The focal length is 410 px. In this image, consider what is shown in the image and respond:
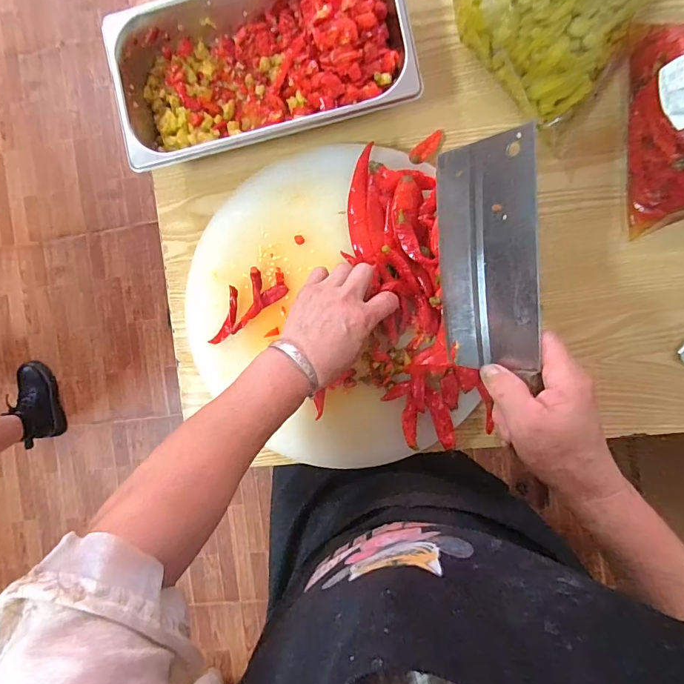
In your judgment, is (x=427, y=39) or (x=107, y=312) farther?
(x=107, y=312)

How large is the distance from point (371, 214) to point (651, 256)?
0.313m

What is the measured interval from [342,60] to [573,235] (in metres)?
0.321

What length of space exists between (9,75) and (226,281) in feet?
4.720

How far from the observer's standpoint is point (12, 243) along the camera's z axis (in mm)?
1271

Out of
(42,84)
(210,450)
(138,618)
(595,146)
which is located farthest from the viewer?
(42,84)

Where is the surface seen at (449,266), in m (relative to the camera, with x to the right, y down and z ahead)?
(0.098, -0.071, 0.394)

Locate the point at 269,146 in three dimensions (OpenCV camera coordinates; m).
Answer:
(-0.088, -0.234, 0.481)

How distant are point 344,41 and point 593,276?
1.230 feet

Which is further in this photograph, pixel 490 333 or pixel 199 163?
pixel 199 163

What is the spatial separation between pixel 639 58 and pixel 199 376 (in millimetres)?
588

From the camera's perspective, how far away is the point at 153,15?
433mm

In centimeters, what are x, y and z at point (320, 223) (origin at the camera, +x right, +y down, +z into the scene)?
(-2.7, -13.7, 47.2)

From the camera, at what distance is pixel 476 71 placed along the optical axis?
1.550 ft

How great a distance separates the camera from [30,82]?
3.986 ft

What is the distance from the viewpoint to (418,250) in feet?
1.450

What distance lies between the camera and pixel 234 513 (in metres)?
1.284

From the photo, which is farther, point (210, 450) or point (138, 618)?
point (210, 450)

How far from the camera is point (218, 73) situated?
1.563 ft

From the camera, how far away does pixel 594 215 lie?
0.487 meters

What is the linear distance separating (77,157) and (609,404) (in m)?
1.486

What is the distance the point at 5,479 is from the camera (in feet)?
4.164

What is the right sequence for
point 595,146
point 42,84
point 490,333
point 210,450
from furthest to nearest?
point 42,84 → point 595,146 → point 490,333 → point 210,450
